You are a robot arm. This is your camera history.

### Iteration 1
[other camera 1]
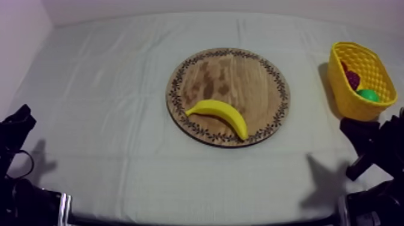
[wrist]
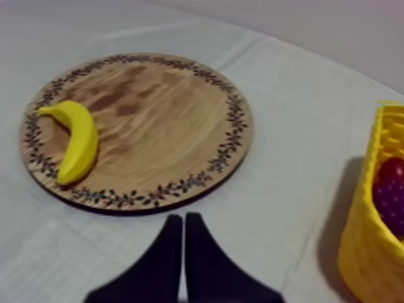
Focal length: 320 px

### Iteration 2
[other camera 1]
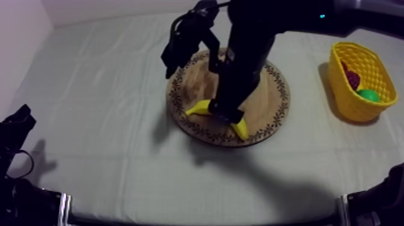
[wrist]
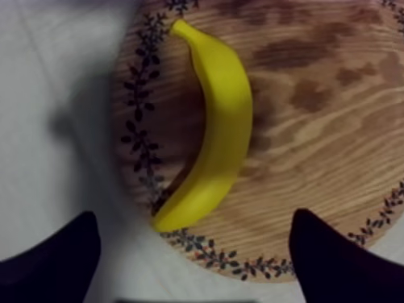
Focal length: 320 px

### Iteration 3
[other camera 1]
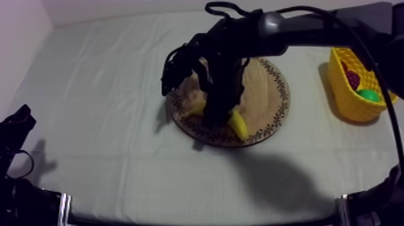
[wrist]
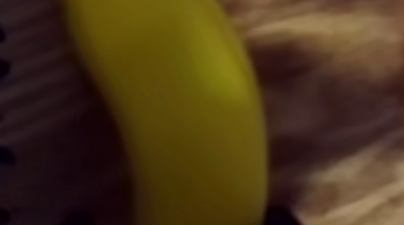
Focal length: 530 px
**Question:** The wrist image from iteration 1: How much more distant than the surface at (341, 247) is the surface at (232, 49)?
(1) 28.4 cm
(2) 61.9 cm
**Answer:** (1)

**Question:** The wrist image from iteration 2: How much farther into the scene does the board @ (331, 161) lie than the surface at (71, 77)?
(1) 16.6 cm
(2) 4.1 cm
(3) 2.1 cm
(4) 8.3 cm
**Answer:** (2)

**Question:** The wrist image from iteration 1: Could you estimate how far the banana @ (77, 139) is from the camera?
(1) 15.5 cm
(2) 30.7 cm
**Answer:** (2)

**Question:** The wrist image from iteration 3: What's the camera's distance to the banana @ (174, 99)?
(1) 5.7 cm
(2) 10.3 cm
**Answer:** (2)

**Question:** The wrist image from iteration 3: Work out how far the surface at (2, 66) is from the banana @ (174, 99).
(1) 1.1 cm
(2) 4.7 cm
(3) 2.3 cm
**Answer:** (2)

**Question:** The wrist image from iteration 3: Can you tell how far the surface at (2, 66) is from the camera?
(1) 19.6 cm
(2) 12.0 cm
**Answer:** (2)

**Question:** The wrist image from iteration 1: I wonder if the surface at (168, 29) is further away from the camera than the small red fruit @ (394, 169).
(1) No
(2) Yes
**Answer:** (2)

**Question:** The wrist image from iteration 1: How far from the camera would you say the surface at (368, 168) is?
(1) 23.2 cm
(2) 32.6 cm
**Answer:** (1)

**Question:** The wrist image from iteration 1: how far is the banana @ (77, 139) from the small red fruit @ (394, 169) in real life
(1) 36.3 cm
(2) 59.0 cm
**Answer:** (1)

